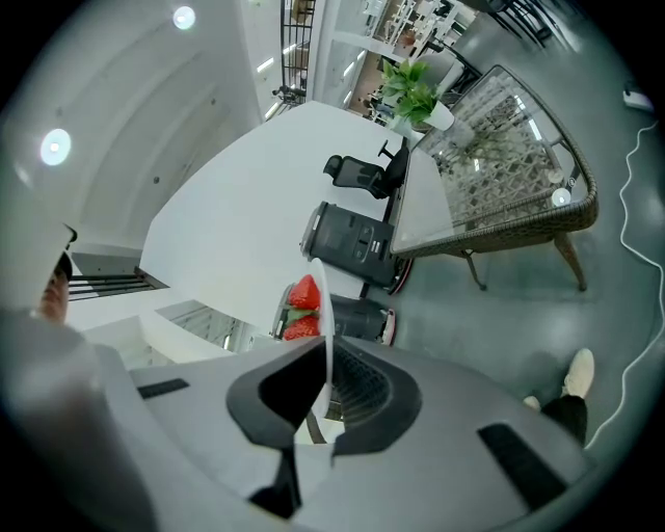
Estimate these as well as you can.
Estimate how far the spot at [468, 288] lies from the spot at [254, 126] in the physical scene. 301.1 inches
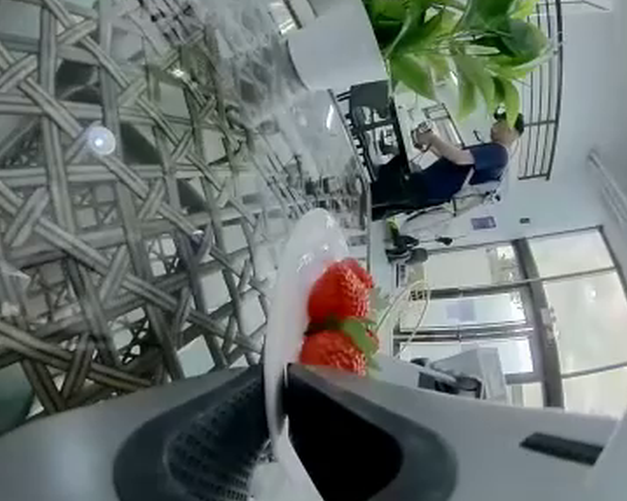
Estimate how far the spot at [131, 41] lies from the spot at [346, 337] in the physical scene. 7.8 inches
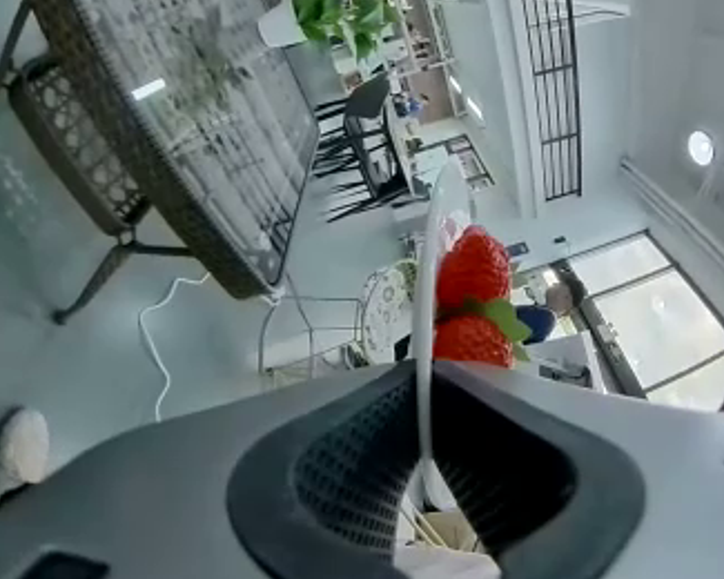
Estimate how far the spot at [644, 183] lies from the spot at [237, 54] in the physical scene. 243.5 inches
